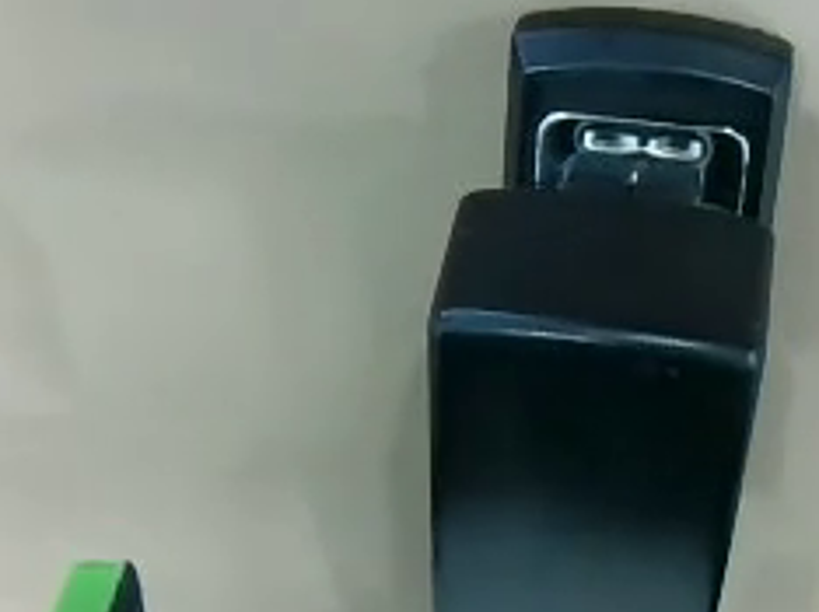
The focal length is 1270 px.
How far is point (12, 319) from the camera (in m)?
0.18
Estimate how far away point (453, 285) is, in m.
0.10
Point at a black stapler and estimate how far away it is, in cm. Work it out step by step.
Location: (600, 522)
Edges: (433, 435), (741, 479)
Size in the image = sqrt((741 - 433)^2 + (479 - 435)^2) = 311 px
Physical size: about 2.6 cm
Distance from the camera = focal length * physical size / size in the image = 1270 * 2.6 / 311 = 10.6 cm
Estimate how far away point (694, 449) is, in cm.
10.3
